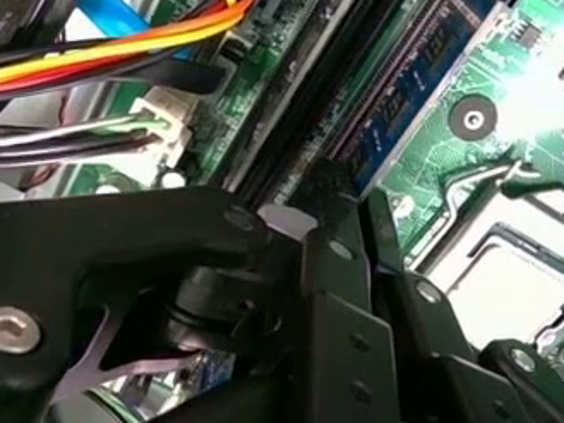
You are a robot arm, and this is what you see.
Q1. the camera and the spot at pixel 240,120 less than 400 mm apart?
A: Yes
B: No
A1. A: Yes

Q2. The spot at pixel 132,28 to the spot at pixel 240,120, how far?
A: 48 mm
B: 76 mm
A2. A: 48 mm

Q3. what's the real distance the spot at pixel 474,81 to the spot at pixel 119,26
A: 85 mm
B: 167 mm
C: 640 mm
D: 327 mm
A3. A: 85 mm

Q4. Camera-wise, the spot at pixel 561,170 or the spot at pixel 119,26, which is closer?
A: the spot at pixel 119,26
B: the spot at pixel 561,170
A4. A: the spot at pixel 119,26

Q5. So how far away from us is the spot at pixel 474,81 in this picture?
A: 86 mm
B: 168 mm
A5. B: 168 mm

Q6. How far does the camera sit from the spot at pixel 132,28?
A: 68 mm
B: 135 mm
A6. B: 135 mm

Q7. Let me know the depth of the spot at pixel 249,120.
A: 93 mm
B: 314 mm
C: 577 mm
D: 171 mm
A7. D: 171 mm

